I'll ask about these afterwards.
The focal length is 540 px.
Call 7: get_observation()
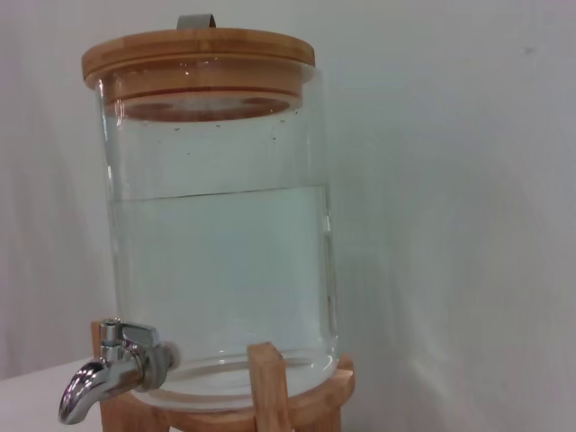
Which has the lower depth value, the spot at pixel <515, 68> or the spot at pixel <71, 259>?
The spot at pixel <515, 68>
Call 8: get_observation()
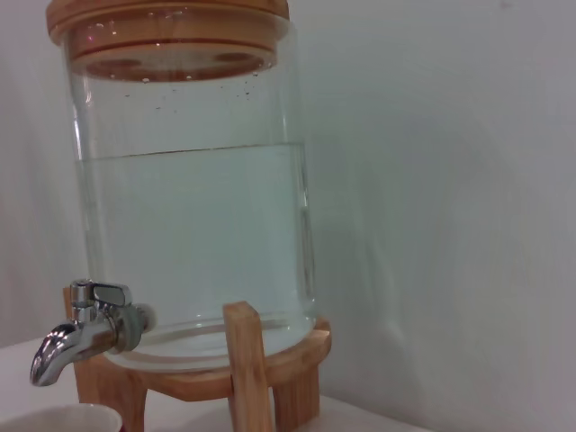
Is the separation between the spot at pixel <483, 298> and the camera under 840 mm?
Yes
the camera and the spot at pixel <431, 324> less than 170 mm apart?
No
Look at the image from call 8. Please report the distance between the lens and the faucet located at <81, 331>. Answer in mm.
~307 mm
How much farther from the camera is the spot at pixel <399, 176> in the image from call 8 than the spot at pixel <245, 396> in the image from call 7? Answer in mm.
104 mm
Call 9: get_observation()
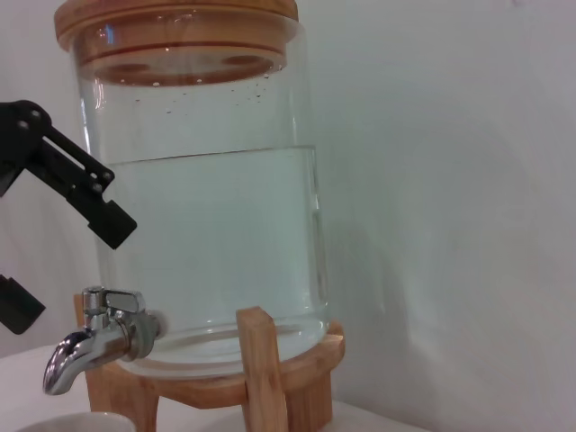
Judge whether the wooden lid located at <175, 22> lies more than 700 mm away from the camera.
No
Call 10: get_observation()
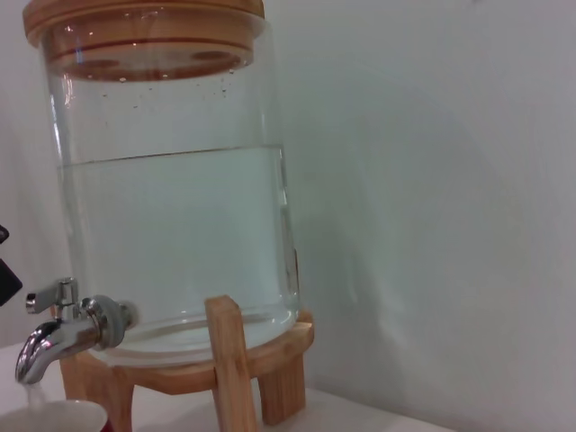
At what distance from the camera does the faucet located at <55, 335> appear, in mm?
~308 mm
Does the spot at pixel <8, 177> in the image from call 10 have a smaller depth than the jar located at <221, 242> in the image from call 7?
No
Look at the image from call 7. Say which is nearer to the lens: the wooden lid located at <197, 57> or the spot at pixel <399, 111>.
The wooden lid located at <197, 57>
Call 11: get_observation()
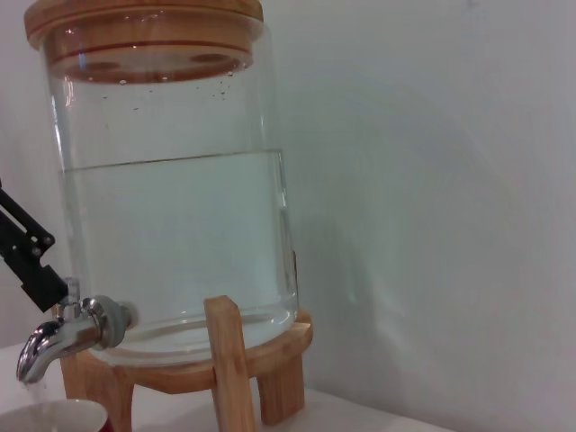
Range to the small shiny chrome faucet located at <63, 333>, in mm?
~314 mm
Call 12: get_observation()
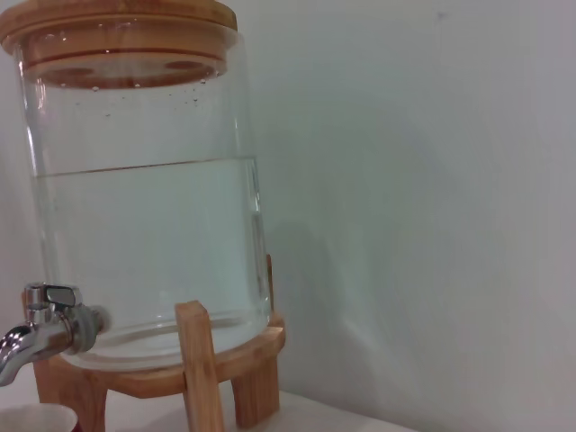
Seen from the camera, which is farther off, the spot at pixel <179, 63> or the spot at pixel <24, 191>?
The spot at pixel <24, 191>
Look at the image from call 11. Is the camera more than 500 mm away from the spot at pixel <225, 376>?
No
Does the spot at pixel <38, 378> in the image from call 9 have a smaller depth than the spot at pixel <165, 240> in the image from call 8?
No
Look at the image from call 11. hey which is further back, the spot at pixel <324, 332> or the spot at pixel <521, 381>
The spot at pixel <324, 332>
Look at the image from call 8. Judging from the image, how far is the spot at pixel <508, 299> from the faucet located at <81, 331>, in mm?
~281 mm
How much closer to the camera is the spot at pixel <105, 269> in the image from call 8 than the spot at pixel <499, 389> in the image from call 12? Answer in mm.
66 mm
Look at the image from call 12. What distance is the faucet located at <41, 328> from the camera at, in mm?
~319 mm
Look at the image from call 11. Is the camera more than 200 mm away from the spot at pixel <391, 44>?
Yes
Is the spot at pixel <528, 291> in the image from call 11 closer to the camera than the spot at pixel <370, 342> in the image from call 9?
Yes
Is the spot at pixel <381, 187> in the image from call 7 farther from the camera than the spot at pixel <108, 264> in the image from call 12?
Yes
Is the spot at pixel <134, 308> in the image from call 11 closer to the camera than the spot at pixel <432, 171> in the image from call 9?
Yes
